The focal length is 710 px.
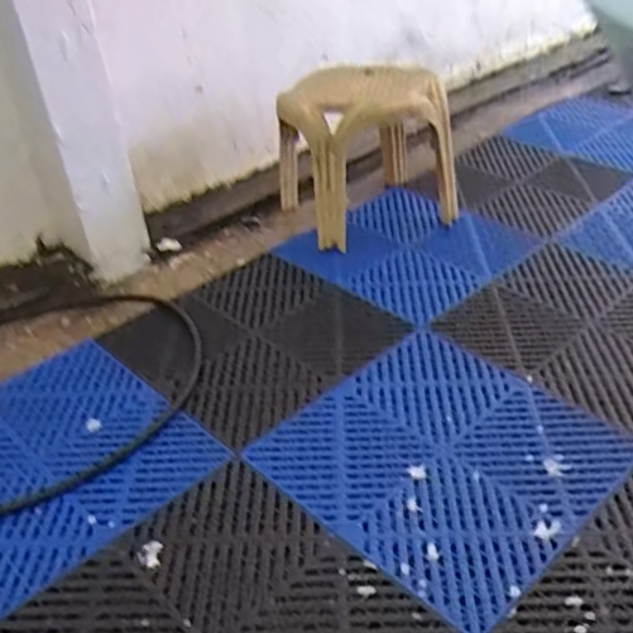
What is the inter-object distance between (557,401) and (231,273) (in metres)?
0.63

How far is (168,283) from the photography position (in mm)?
1381

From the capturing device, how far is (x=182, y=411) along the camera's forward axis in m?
1.01

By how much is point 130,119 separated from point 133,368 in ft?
1.78

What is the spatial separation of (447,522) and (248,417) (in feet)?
1.05

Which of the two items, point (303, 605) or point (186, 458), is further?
point (186, 458)

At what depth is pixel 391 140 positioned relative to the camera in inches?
62.90

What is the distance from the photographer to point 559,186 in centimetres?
156.7

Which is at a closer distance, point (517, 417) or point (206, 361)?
point (517, 417)

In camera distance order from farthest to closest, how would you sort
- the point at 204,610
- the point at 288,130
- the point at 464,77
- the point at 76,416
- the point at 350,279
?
the point at 464,77 → the point at 288,130 → the point at 350,279 → the point at 76,416 → the point at 204,610

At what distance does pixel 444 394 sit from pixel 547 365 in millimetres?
173

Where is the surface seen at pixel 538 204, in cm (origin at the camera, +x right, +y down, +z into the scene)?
(47.4, -23.9, 150.7)

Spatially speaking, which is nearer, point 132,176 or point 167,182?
point 132,176

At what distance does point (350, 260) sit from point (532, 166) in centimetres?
60.1

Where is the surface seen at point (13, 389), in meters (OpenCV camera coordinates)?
(-0.457, 0.110, 1.064)

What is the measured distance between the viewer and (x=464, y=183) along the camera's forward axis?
1.58 metres

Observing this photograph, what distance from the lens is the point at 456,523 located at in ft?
2.78

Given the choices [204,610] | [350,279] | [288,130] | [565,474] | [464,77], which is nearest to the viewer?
[204,610]

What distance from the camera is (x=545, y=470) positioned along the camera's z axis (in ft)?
2.98

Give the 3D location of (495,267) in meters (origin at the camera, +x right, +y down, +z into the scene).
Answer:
(0.330, -0.091, 1.301)

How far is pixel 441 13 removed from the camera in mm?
1956

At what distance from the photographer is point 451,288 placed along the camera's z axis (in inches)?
49.43

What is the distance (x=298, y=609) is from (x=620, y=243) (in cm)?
95.3
